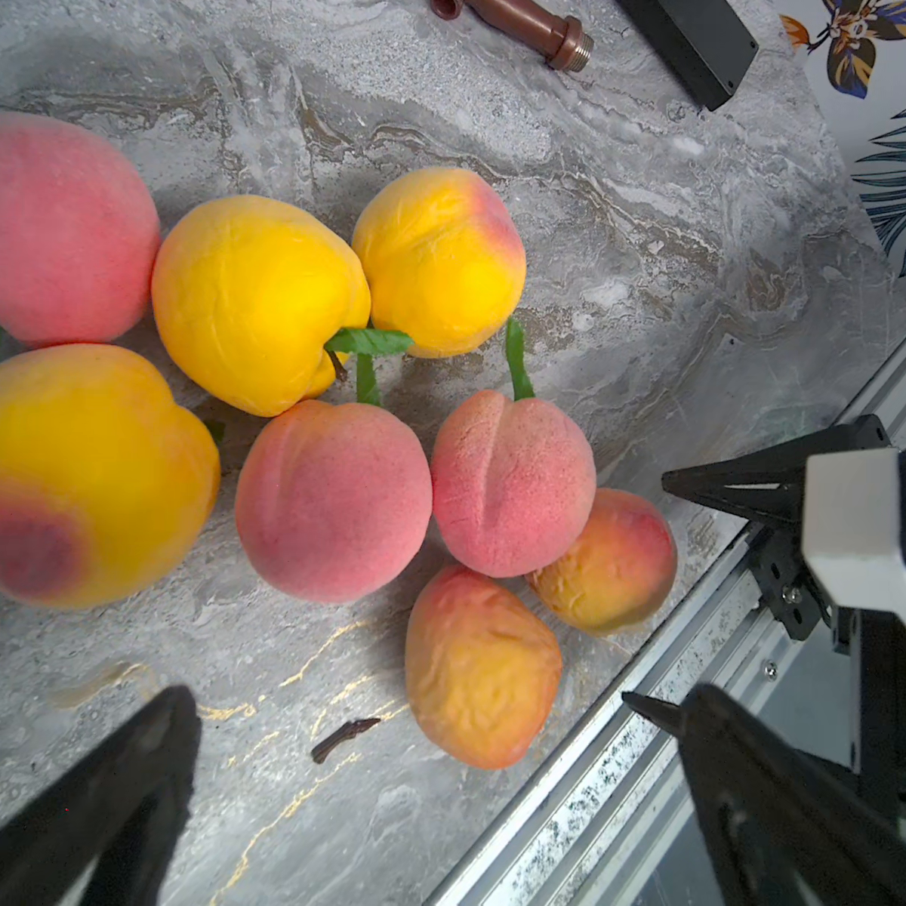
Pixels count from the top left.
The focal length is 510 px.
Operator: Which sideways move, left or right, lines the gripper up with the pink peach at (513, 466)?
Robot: right
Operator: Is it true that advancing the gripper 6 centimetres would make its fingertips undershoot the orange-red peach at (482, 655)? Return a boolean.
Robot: true
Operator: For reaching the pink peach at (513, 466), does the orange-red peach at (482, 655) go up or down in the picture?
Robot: up
